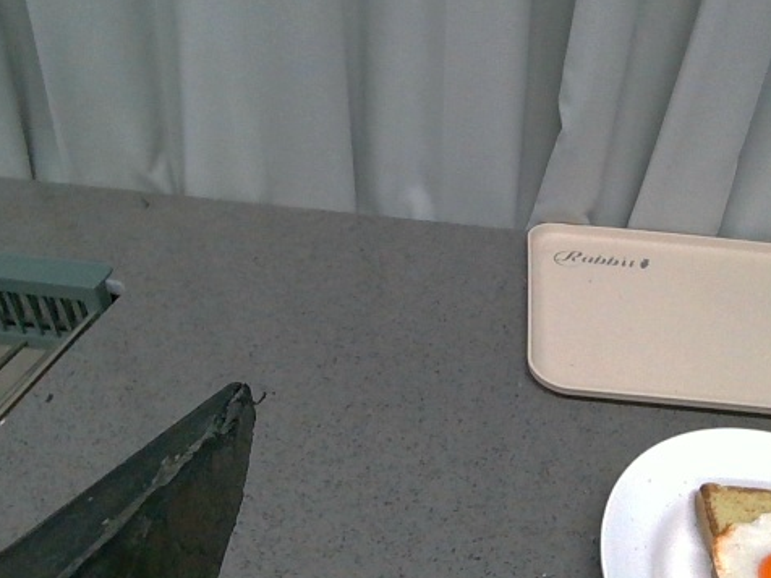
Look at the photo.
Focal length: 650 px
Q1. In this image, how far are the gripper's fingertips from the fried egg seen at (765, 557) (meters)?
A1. 0.332

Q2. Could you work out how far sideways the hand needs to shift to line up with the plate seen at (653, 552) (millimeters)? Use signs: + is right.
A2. 106

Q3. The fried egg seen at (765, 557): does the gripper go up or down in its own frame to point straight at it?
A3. down

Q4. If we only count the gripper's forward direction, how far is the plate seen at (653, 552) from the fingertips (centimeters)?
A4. 16.9

